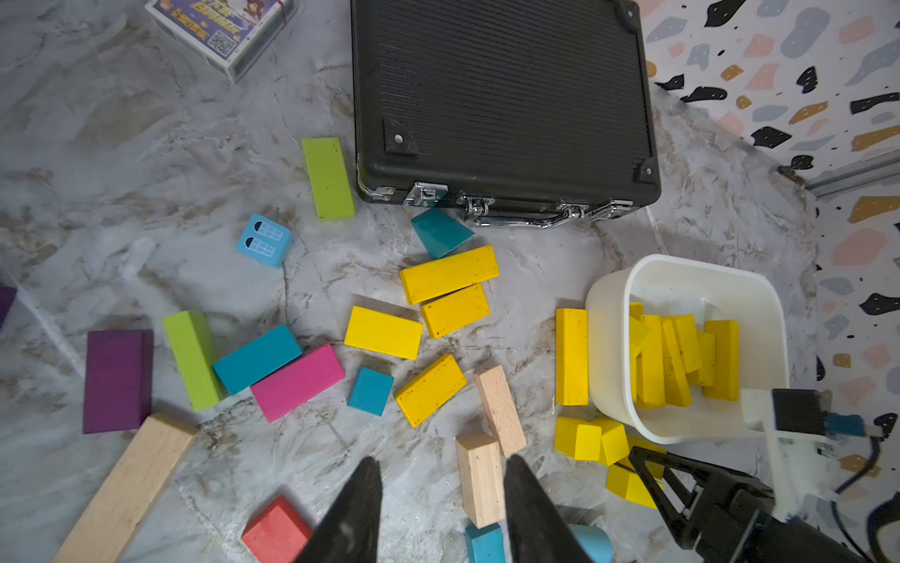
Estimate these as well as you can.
[request] Someone meant to say 'the left one' of the small cube at (267, 239) and the yellow block at (436, 278), as the camera sees them, but said 'the right one' by mistake. Which did they intend, the small cube at (267, 239) or the yellow block at (436, 278)?
[reply] the small cube
[request] If a laser pointer's dot moved from the yellow block at (436, 278) to the small cube at (267, 239) on a screen displaying this picture, would it travel right or left?
[reply] left
[request] Which side edge of the image, right or left, would the white tub at (676, 286) reach first if pushed sideways along the shortest route out?
[reply] right
